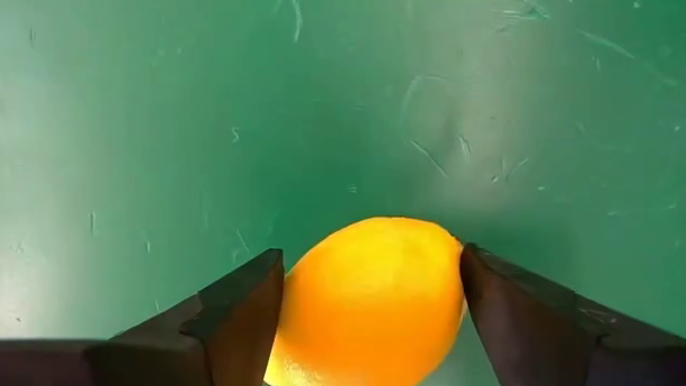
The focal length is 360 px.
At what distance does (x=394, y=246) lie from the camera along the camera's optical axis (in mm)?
98

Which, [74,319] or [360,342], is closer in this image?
[360,342]

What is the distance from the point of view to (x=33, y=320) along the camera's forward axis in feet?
0.406

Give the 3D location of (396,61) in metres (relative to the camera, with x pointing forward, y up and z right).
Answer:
(0.104, 0.037, 0.015)

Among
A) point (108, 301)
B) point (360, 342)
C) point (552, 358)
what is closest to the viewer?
point (552, 358)

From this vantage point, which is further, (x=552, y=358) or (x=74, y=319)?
(x=74, y=319)

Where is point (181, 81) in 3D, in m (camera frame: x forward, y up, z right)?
(0.108, 0.033, -0.048)

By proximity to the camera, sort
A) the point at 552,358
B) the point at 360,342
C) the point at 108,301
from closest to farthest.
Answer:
the point at 552,358
the point at 360,342
the point at 108,301

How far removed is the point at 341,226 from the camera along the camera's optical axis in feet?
0.373

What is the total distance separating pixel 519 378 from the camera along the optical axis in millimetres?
78

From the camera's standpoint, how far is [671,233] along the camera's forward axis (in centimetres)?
11.0

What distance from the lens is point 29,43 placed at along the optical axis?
0.107 metres

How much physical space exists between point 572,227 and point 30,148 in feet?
0.560

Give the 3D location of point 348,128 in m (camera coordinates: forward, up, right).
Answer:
(0.108, 0.019, 0.001)

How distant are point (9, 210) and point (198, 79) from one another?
0.078m

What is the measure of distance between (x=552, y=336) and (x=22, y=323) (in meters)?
0.163

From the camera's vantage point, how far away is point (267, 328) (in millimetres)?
88

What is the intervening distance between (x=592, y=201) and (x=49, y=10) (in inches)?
6.71

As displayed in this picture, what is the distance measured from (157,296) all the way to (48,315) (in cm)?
4.1

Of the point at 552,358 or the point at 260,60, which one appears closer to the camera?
the point at 552,358

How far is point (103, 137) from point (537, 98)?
131mm

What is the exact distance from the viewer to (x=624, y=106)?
104 millimetres

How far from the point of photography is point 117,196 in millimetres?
115
